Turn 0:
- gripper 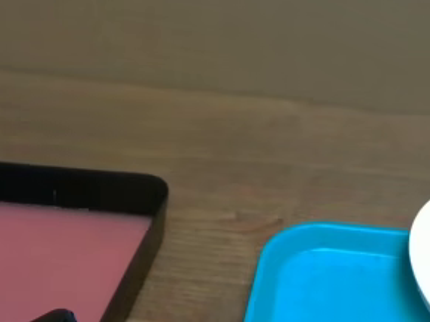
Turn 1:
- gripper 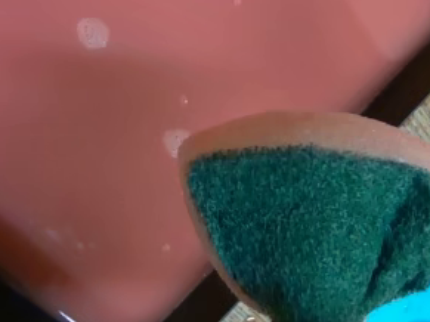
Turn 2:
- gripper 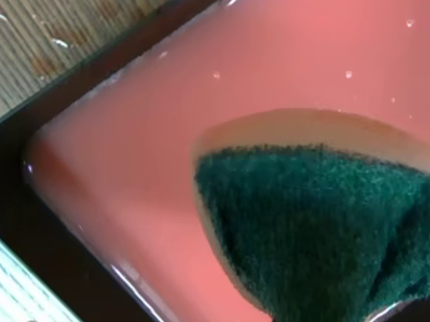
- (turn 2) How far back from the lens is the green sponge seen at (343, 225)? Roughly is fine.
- Relative to the camera, the green sponge seen at (343, 225) sits at a depth of 74 mm.
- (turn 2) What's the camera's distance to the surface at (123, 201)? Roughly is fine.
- The surface at (123, 201) has a depth from the camera of 228 mm.
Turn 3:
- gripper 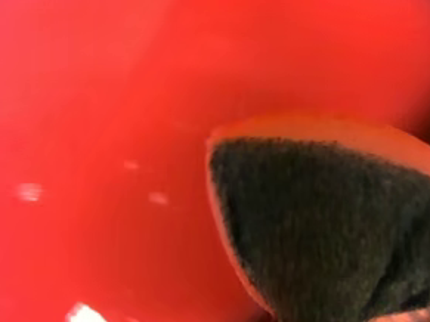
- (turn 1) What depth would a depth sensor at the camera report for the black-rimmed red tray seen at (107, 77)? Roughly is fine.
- The black-rimmed red tray seen at (107, 77) has a depth from the camera of 220 mm.
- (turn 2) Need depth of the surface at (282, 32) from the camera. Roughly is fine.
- Measured from the camera, the surface at (282, 32) is 208 mm away.
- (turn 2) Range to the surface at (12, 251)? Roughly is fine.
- From the look of it, the surface at (12, 251) is 194 mm from the camera.
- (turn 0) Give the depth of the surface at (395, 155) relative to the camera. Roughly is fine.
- The surface at (395, 155) is at a depth of 481 mm.
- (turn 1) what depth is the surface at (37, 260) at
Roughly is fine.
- In camera coordinates, the surface at (37, 260) has a depth of 221 mm.
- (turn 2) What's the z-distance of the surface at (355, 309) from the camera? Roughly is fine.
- The camera is separated from the surface at (355, 309) by 74 mm.
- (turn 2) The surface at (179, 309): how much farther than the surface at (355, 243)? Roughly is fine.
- The surface at (179, 309) is farther from the camera than the surface at (355, 243) by 166 mm.
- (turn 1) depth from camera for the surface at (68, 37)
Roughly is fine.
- The camera sees the surface at (68, 37) at a depth of 216 mm.
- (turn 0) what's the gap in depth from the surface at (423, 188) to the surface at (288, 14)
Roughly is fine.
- The additional distance from the camera to the surface at (288, 14), beyond the surface at (423, 188), is 143 mm.
